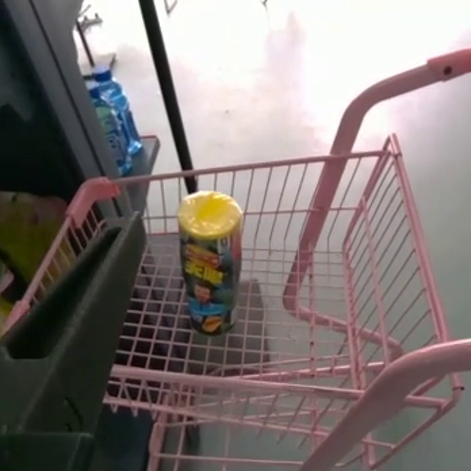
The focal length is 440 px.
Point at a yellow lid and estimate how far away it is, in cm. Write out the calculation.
Location: (210, 214)
Edges: (177, 215), (241, 215)
Apparent size = 241 - 177 = 64 px
Real size ≈ 6.8 cm
Distance = focal length · real size / apparent size = 440 · 6.8 / 64 = 46.8 cm
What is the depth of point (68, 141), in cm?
64.9
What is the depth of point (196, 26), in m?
2.785
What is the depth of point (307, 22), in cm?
279.3
